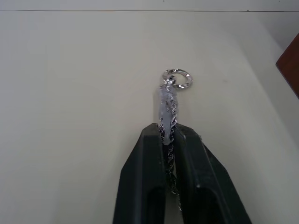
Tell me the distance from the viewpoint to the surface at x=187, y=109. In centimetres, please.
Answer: 11.3cm.
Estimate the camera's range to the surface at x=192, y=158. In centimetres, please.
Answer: 6.6cm.
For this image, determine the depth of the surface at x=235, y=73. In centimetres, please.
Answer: 13.4cm.
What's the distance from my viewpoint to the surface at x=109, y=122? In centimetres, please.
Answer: 10.7cm.
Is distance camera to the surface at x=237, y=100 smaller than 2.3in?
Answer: No.
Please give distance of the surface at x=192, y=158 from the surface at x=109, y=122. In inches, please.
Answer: 2.3in.
